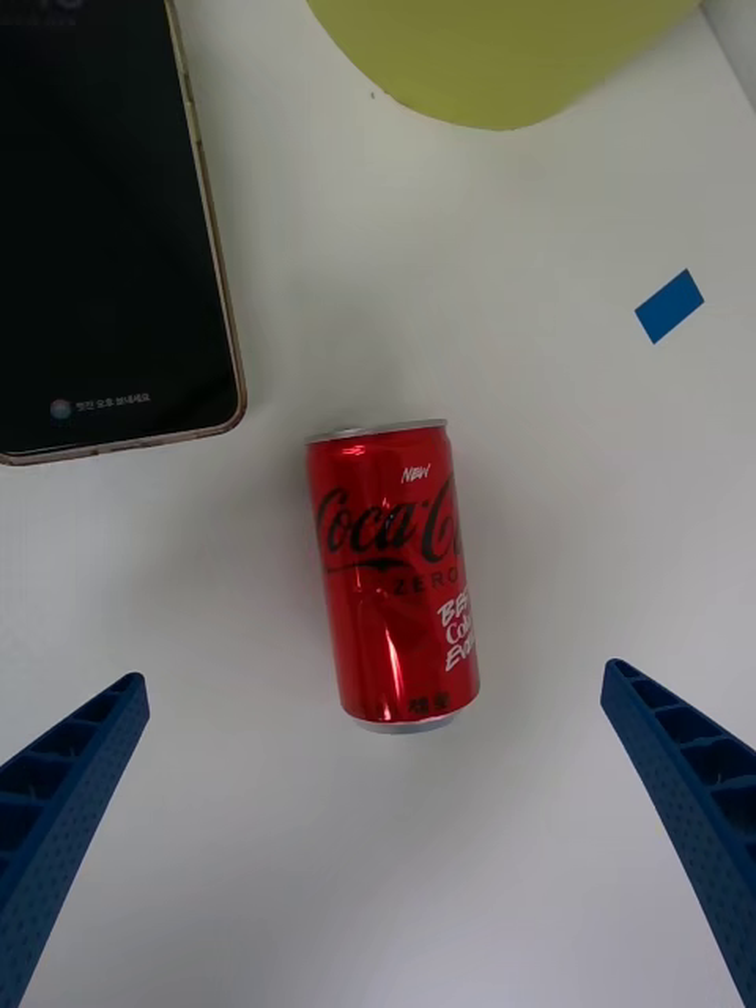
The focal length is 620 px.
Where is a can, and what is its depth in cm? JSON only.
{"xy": [391, 575], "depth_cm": 20.4}
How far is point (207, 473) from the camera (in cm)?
23.3
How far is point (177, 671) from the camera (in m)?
0.233
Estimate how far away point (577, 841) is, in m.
0.293
